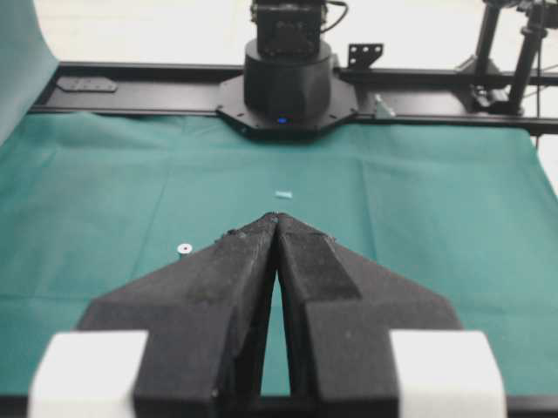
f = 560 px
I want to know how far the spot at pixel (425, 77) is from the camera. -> About 867 millimetres.
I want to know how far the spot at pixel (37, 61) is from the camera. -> About 758 millimetres.
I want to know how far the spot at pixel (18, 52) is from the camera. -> About 712 millimetres.
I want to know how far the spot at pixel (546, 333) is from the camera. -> About 463 millimetres.
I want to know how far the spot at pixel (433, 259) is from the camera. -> About 531 millimetres.
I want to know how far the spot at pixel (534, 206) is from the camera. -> About 608 millimetres.
